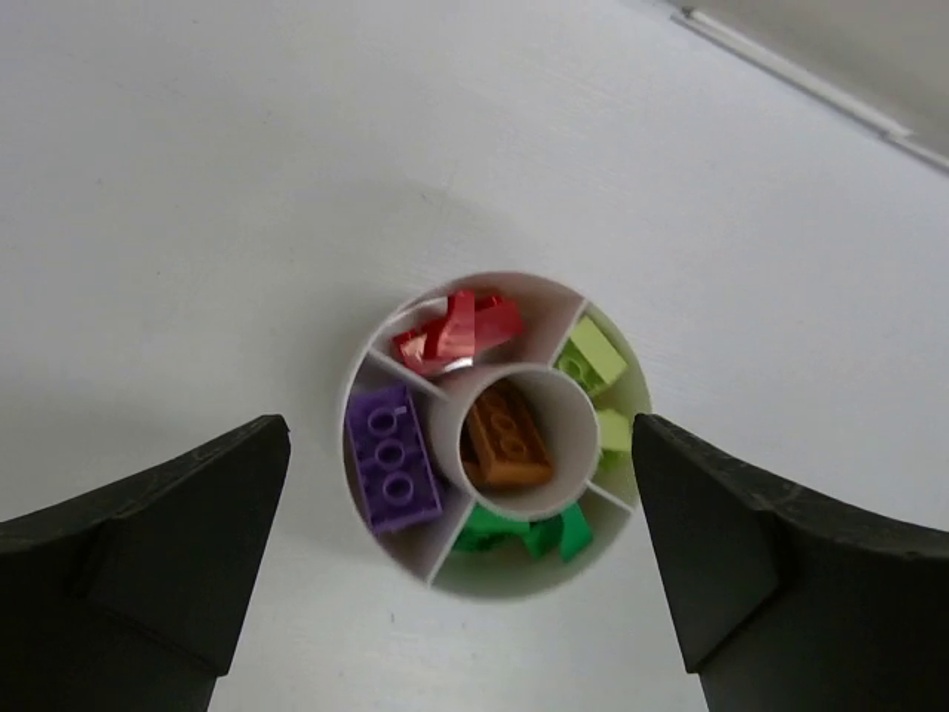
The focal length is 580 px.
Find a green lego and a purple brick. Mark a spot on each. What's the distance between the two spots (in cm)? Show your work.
Green lego: pixel (587, 359), depth: about 27.0 cm
Purple brick: pixel (396, 481), depth: about 25.9 cm
Gap in the image plane: about 10.3 cm
Depth gap = 27.0 - 25.9 = 1.1 cm
Distance = sqrt(gap in the image plane^2 + depth gap^2) = sqrt(10.3^2 + 1.1^2) = 10.4 cm
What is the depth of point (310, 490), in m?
0.32
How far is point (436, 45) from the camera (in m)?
0.35
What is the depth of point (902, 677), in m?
0.06
